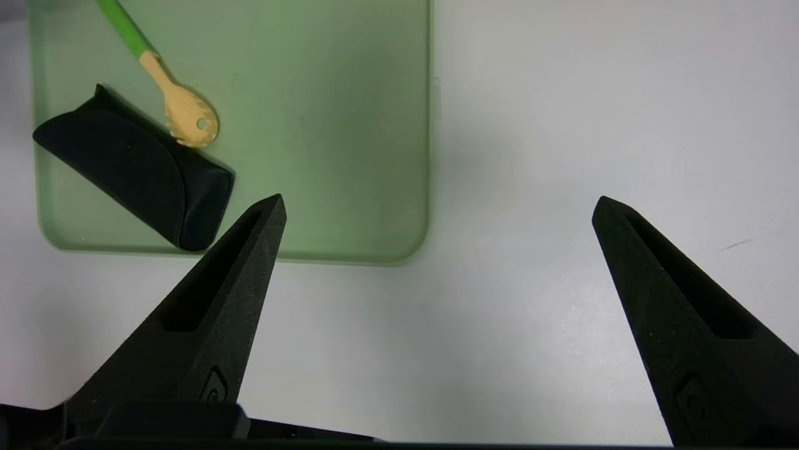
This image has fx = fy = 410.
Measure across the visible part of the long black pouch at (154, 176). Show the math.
Physical span ≈ 16.2 cm
Edge pixels: (62, 114), (220, 220)
Span in pixels = sqrt((220 - 62)^2 + (220 - 114)^2) = 190 px
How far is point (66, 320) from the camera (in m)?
0.40
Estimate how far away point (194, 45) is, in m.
0.34
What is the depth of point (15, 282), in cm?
41.0
